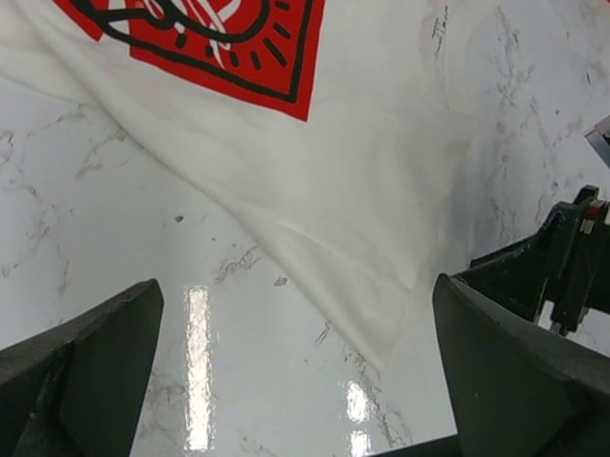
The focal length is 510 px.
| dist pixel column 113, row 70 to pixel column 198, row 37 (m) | 0.065 |
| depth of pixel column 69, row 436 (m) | 0.089 |
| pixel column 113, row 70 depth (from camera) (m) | 0.318 |
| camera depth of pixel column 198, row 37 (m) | 0.349 |
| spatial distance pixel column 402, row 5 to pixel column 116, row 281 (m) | 0.334 |
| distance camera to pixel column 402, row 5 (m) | 0.446 |
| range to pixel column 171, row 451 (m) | 0.324 |
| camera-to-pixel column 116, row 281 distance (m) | 0.313 |
